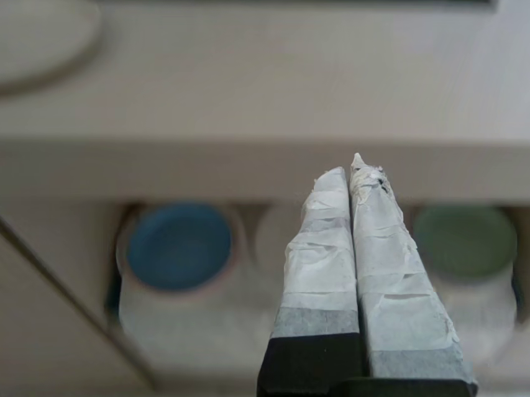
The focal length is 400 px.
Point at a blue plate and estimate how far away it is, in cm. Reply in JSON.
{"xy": [177, 246], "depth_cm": 77.1}
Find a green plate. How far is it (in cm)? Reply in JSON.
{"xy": [465, 240], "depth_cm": 79.7}
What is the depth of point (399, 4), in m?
0.538
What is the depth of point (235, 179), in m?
0.407
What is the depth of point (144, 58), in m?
0.431
